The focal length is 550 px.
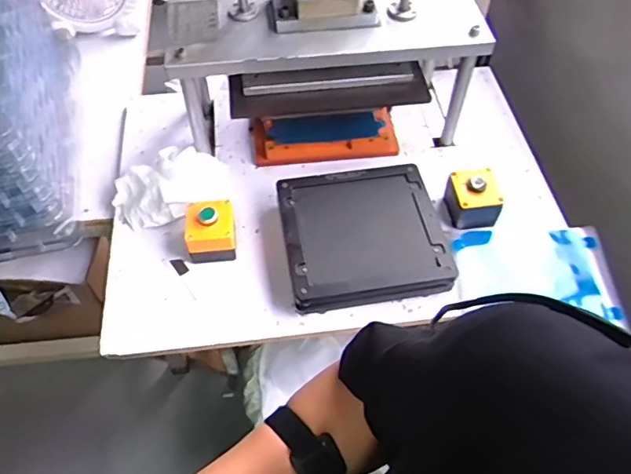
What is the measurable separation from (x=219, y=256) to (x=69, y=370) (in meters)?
0.765

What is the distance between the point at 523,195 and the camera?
1017 mm

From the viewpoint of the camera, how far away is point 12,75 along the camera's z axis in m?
0.782

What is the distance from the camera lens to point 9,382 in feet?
4.460

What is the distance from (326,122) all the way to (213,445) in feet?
2.849

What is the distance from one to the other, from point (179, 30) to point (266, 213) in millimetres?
315

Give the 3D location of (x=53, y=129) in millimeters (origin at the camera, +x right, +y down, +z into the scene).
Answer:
(-442, -181, 930)

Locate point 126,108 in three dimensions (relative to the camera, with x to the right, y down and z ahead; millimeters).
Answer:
(-360, -245, 1050)

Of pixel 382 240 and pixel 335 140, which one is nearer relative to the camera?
pixel 382 240

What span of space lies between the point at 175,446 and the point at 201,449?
67 millimetres

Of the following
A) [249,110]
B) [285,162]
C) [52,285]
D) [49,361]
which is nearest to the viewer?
[249,110]

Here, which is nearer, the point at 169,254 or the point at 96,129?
the point at 169,254

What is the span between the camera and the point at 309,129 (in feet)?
3.261

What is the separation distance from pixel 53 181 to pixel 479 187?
2.214ft

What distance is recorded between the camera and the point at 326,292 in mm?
769

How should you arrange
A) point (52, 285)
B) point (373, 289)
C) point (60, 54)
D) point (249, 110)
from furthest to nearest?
point (52, 285) > point (60, 54) > point (249, 110) > point (373, 289)

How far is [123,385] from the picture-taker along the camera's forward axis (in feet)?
4.598

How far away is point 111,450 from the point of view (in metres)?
1.383

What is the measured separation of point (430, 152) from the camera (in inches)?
40.53

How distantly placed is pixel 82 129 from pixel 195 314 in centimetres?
43.6

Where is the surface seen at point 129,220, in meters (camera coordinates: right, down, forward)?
(-0.302, -0.026, 0.892)

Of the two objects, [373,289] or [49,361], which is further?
[49,361]

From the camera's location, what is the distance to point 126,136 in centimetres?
101.2
